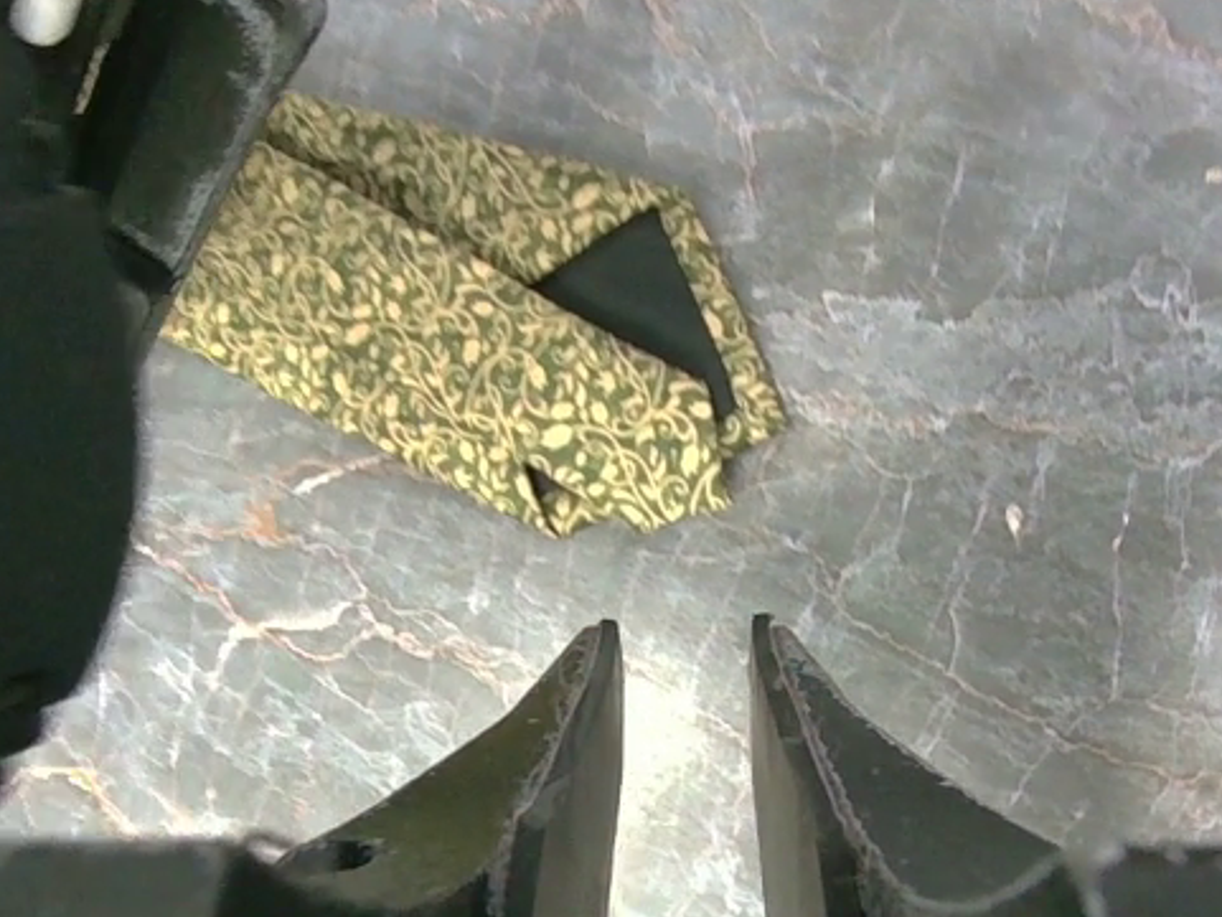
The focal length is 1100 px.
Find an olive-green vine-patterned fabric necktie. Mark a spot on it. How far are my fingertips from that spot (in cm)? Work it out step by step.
Where the fingertips would meet: at (684, 648), depth ~ 15.0 cm
Olive-green vine-patterned fabric necktie: at (466, 290), depth ~ 24.5 cm
Forward = object depth - fingertip depth = 24.5 - 15.0 = 9.5 cm
Right of the fingertips ~ -5.0 cm
Down from the fingertips ~ -6.9 cm
Total distance = sqrt(forward**2 + right**2 + down**2) = sqrt(9.5**2 + (-5.0)**2 + (-6.9)**2) = 12.8 cm
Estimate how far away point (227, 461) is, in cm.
28.0
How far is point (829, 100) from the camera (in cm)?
23.3
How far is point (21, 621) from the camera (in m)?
0.06
